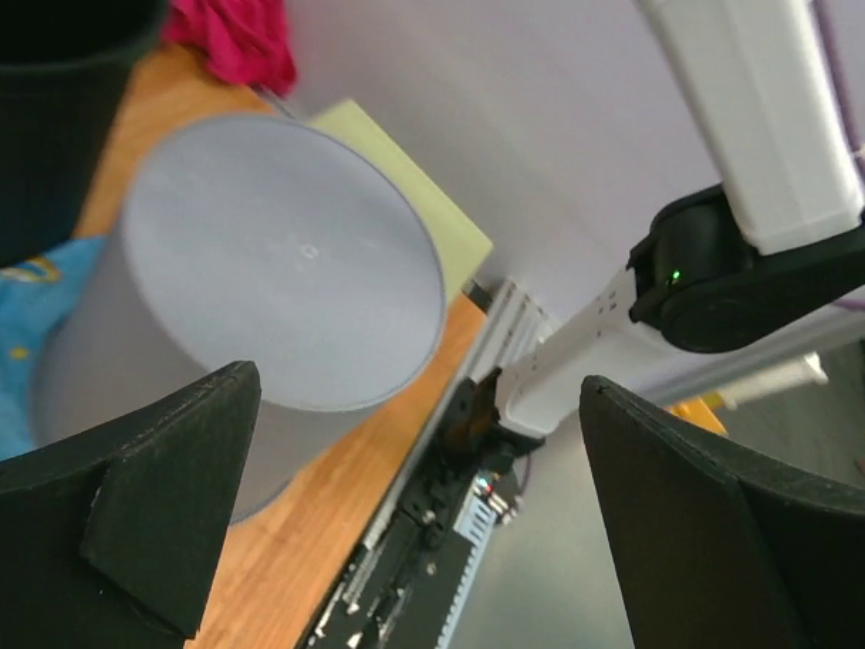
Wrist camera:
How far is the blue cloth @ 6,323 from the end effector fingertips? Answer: 44.7 cm in a straight line.
